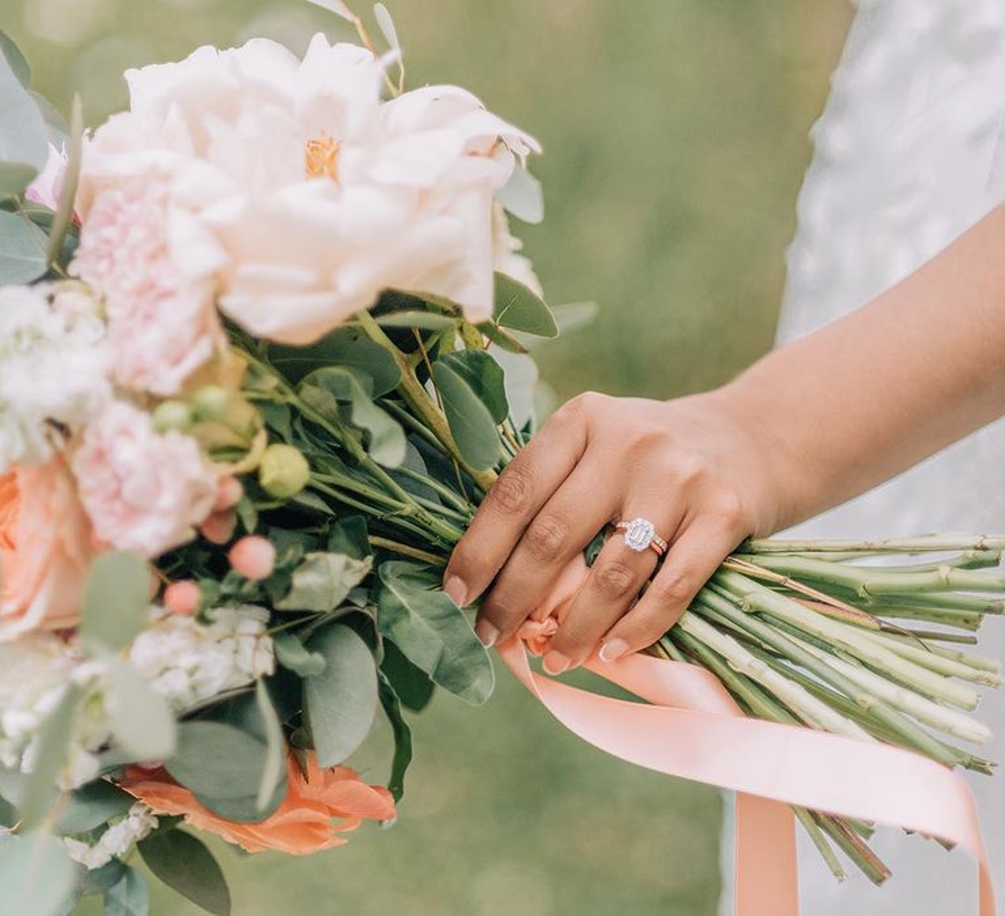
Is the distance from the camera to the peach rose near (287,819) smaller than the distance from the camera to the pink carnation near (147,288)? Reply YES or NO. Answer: NO
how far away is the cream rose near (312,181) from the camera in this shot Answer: 21 inches
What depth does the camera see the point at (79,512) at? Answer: 21 inches
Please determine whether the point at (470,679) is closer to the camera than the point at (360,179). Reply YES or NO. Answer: NO
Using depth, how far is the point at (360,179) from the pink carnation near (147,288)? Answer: 3 inches
